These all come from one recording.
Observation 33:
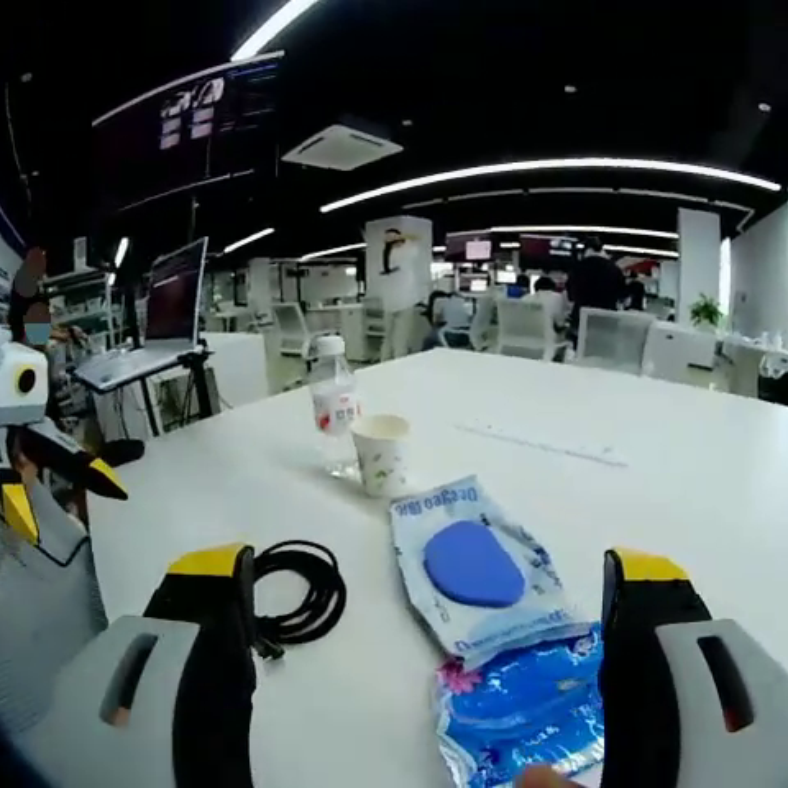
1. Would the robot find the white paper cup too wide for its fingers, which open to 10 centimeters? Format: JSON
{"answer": false}
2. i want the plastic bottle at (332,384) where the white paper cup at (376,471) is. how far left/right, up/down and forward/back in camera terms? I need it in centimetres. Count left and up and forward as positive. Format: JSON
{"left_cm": -5.7, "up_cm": -9.9, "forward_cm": -2.6}
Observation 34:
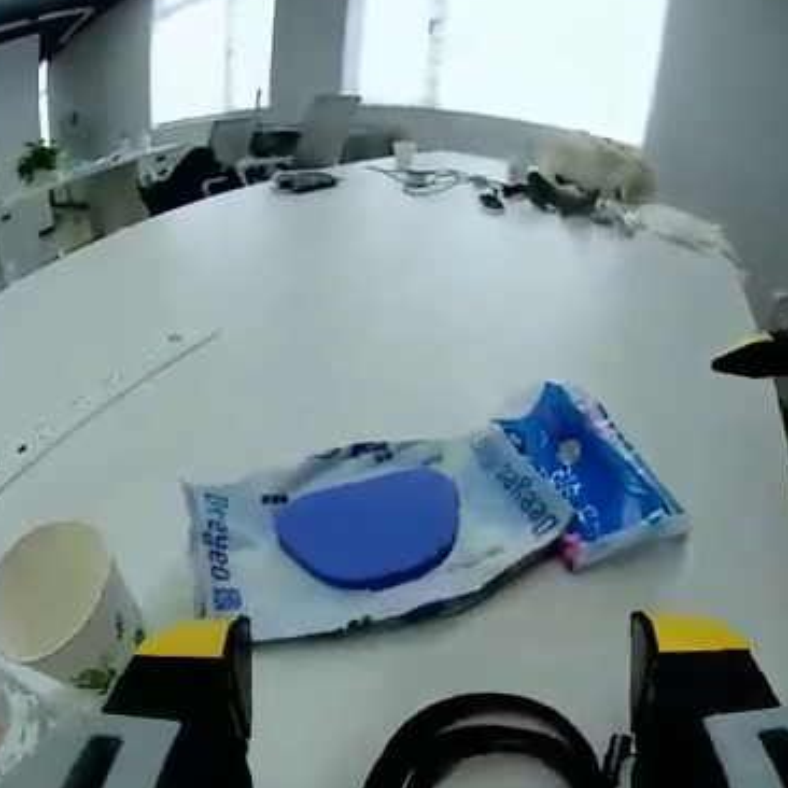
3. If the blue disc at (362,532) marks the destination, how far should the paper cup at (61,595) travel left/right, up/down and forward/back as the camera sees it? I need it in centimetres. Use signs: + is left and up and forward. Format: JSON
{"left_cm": -11.2, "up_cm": 0.9, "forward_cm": 12.0}
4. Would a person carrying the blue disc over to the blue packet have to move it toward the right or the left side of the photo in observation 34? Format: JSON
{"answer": "right"}
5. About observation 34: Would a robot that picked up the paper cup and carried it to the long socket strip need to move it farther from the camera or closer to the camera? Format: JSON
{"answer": "farther"}
